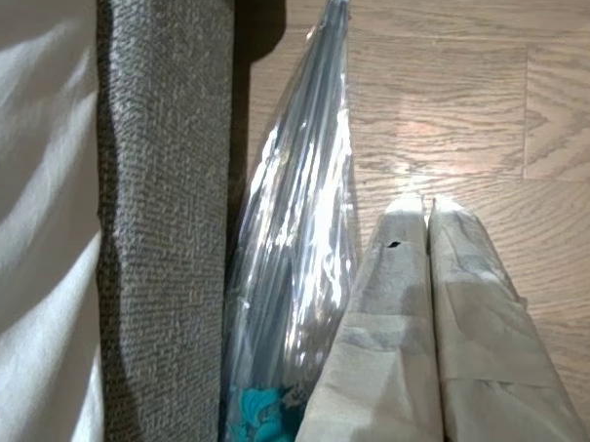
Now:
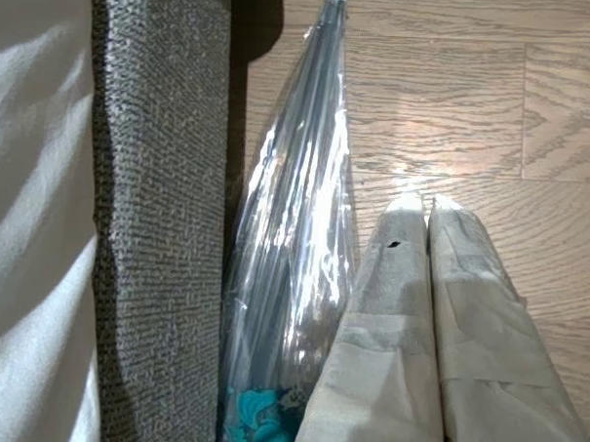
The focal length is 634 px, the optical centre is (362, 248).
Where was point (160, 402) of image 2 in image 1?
[163, 398]
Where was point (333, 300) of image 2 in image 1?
[334, 299]
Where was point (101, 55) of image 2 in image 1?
[106, 53]
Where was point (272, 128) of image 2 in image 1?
[275, 128]
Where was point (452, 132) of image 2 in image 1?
[454, 132]
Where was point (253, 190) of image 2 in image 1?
[255, 190]
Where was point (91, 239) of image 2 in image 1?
[95, 235]
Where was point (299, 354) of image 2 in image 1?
[301, 353]
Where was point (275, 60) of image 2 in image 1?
[278, 61]
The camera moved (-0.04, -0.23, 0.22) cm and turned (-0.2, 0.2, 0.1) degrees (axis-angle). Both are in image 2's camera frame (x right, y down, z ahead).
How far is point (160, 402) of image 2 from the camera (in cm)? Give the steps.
Match in image 1: (163, 398)
Lens distortion: small
With the camera's turn undone = (163, 398) rotated by (0.2, -0.2, -0.1) degrees = (161, 396)
Shift in y = 396 - 402 = -6 px, too small to triangulate
Depth ≈ 34.7 cm
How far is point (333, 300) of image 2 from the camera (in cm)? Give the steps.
Match in image 1: (334, 299)
Lens distortion: small
With the camera's turn undone = (334, 299) rotated by (0.2, -0.2, -0.1) degrees = (332, 297)
Shift in y = 297 - 300 = -3 px, too small to triangulate
Depth ≈ 56.5 cm
